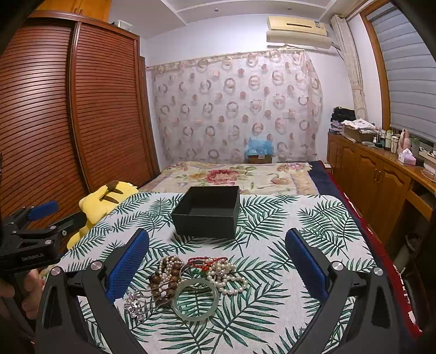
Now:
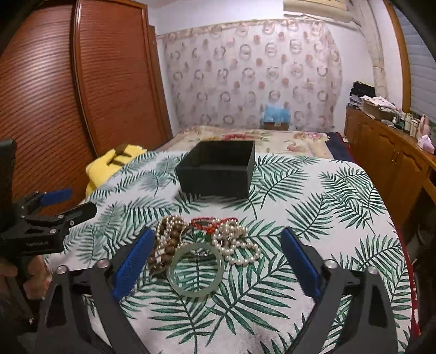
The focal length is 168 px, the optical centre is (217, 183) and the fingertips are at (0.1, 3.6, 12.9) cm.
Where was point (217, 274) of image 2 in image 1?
[213, 302]
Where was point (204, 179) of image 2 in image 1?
[196, 224]
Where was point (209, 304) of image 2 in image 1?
[209, 326]
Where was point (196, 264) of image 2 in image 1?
[195, 296]
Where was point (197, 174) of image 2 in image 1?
[190, 219]
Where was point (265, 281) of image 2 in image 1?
[252, 305]
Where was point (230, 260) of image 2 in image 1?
[223, 291]
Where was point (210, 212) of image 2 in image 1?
[203, 252]
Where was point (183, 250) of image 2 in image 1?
[183, 285]
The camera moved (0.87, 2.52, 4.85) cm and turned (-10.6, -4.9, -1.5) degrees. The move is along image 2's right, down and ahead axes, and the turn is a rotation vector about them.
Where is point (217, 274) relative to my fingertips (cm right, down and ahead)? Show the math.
Same point in image 1: (213, 302)
Lens distortion: too large to triangulate
Depth ≈ 16.3 cm
Right of the camera ≈ 0.0 cm
Down from the camera ≈ 9.8 cm
Offset = (right, down, depth) - fingertips = (0.0, 9.8, 16.3) - (0.1, 3.6, 12.9) = (-0.1, 6.2, 3.4) cm
Between the fingers? no
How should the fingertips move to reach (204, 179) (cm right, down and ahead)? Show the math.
Same point in image 1: (196, 224)
Lens distortion: small
Without the rotation = (196, 224) rotated by (10.6, 4.9, 1.5) degrees = (210, 192)
Disparity in y = 192 - 179 = 13 px
Pixels from centre = 192 - 183 = 9 px
Depth = (focal length × move down - pixels from centre × move ahead) / disparity = (168 × 2.52 - 9 × 4.85) / 13 = (423.36 - 43.65) / 13 = 379.71 / 13 = 29.2 cm
Right of the camera = (x - centre x) × depth / focal length = (204 - 217) × 29.2 / 168 = -2.3 cm
Down from the camera = (y - centre y) × depth / focal length = (179 - 183) × 29.2 / 168 = -0.7 cm
Offset = (right, down, depth) - fingertips = (-2.3, -0.7, 29.2) - (0.1, 3.6, 12.9) = (-2.4, -4.3, 16.3) cm
Between the fingers? no
